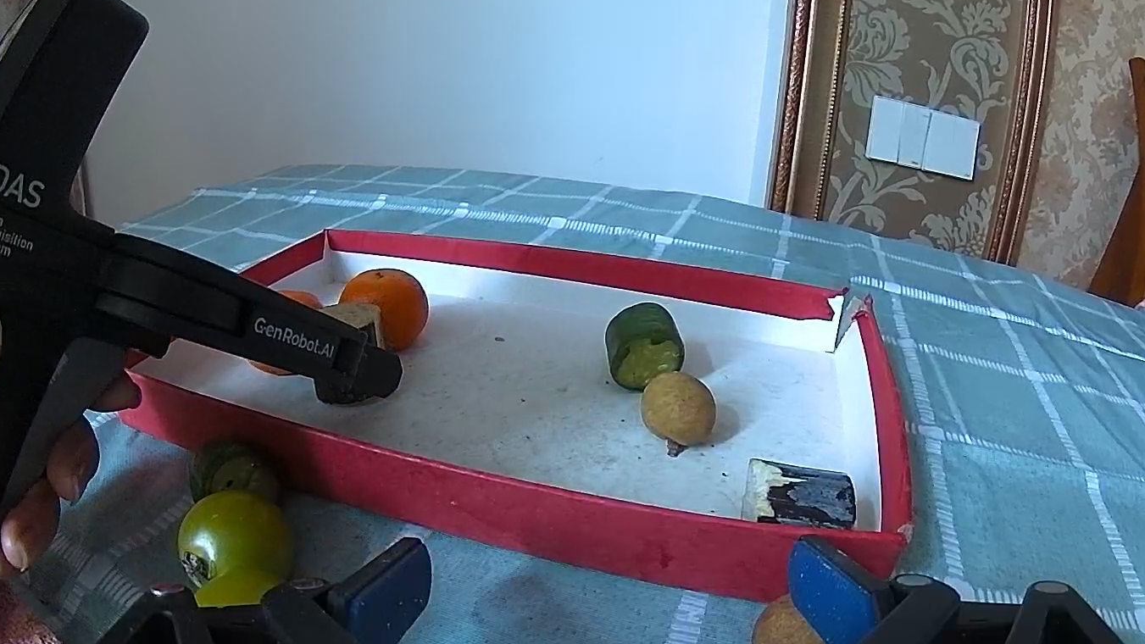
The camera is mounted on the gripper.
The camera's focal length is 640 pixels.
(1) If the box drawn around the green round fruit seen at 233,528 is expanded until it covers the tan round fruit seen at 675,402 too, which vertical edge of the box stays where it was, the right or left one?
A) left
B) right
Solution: A
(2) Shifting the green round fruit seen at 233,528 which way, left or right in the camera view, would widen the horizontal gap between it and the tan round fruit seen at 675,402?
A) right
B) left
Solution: B
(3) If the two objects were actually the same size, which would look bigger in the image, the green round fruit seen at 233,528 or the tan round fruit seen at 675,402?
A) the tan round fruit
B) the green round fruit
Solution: B
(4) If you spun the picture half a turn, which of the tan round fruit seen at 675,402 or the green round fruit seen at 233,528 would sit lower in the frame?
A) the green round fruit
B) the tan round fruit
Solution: B
